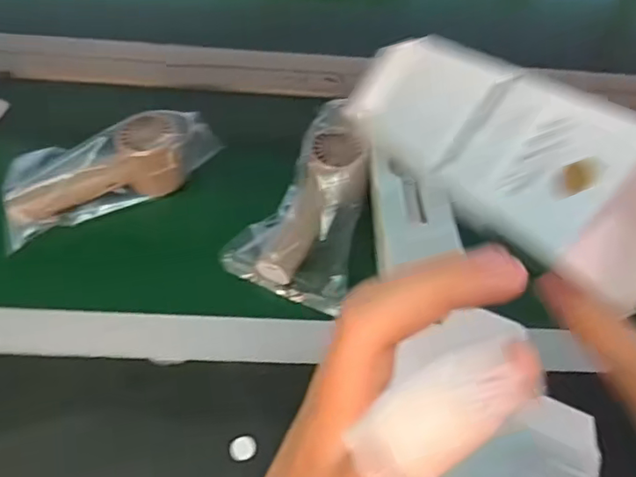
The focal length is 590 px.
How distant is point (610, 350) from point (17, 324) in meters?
0.417

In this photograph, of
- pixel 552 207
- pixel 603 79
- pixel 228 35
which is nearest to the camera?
pixel 552 207

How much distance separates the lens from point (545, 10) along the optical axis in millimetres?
1110

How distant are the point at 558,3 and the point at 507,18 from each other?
0.308 ft

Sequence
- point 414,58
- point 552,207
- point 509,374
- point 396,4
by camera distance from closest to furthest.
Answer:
point 509,374, point 552,207, point 414,58, point 396,4

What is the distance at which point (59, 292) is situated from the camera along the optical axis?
2.411 feet

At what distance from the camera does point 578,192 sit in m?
0.216

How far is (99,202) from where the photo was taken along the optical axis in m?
0.534

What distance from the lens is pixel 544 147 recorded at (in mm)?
236

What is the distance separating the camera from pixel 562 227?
0.719 ft

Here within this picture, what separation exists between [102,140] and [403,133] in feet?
1.064

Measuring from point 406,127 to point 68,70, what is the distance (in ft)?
1.990

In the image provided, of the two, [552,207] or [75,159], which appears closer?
[552,207]

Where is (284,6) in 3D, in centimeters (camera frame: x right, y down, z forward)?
(-6.9, -47.2, 117.8)

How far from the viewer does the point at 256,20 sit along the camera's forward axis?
1.241 metres

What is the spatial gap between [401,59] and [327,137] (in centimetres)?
20.6

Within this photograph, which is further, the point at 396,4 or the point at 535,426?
the point at 396,4

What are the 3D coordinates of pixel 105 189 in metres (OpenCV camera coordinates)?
(-0.192, -0.045, 0.528)

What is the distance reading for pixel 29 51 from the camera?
0.753m

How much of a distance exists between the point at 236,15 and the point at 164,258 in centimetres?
66.7

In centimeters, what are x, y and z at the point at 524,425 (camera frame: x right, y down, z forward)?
(13.0, 11.7, 37.7)

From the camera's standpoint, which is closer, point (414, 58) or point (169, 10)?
point (414, 58)

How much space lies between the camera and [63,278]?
0.737 metres
